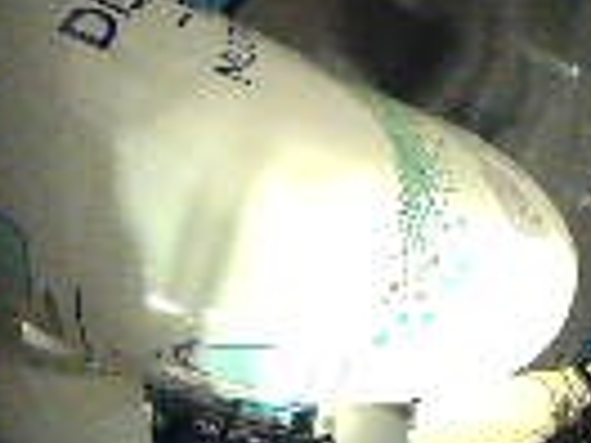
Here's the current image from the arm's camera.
Camera-to-pixel 503,145 range? Report lengths in centimetres. -> 20.9 cm
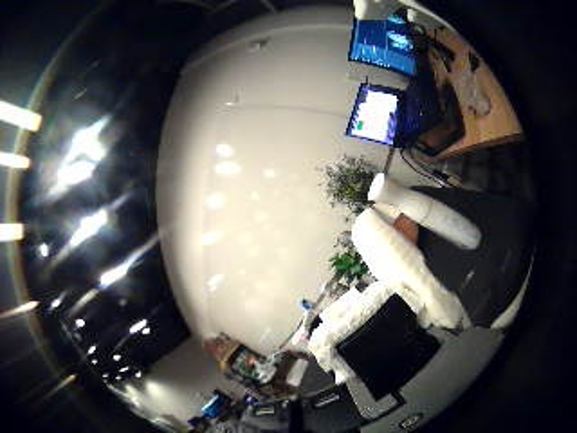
Camera-to-pixel 359,152 range? Report lengths in centimetres. -> 62.6 cm
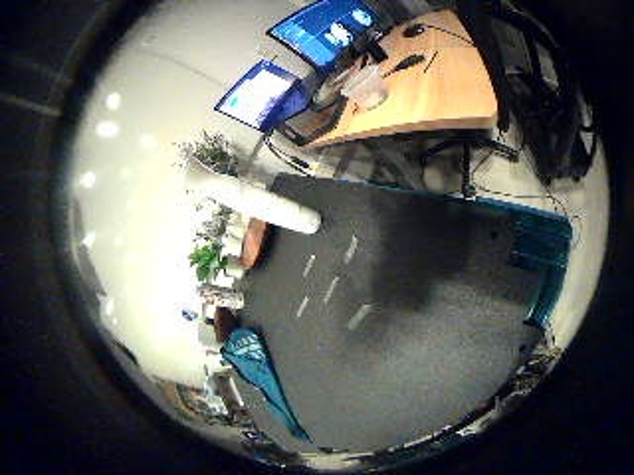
Camera-to-grey carpet at 417,327 range? Report lengths in centimetres. -> 11.4 cm
